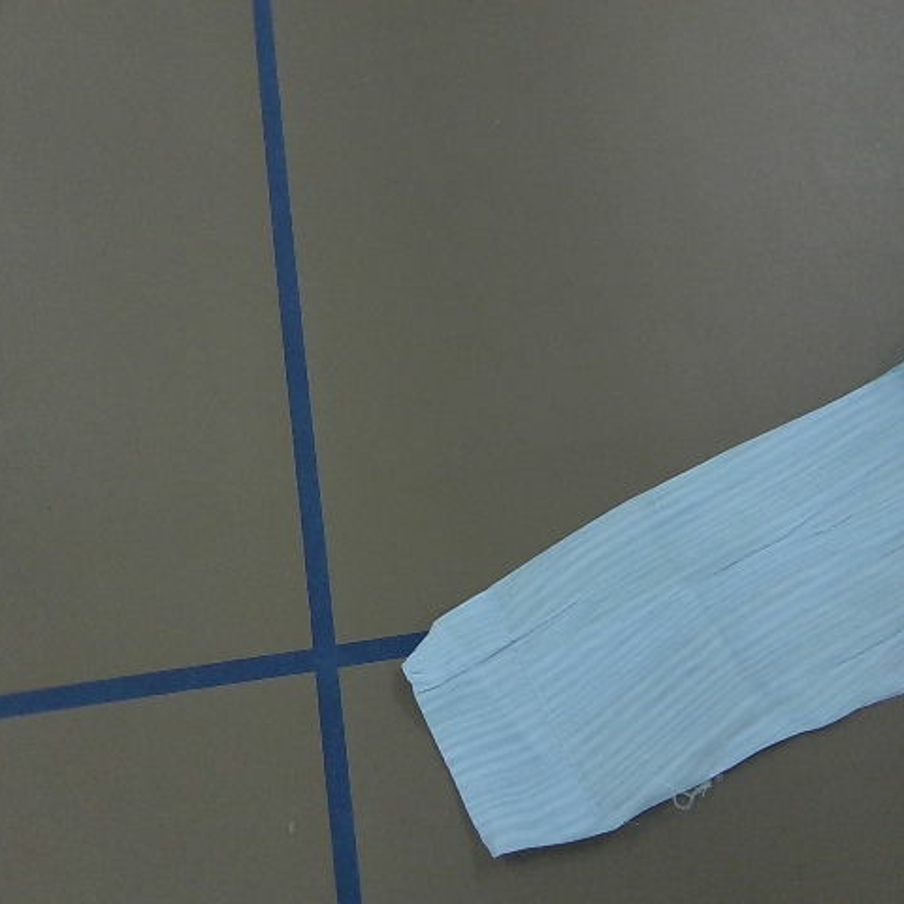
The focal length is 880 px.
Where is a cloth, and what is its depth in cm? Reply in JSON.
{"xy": [854, 554], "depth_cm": 40.6}
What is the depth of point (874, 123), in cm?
47.1
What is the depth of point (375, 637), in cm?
39.1
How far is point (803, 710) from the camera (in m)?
0.39
